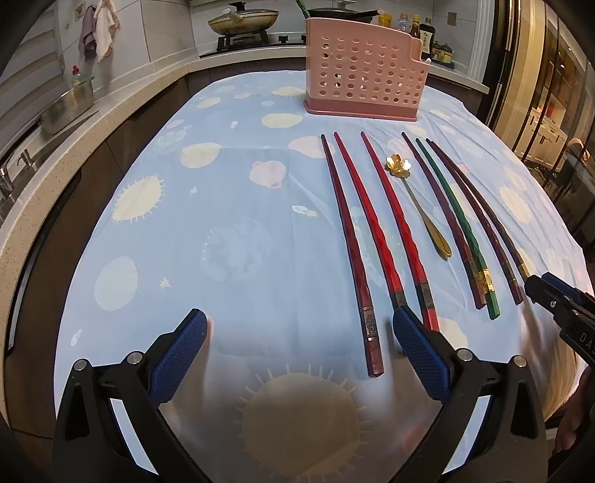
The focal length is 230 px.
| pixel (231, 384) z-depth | 10.1 centimeters |
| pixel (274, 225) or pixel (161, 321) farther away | Pixel (274, 225) |
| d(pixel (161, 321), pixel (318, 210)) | 13.9 centimeters |
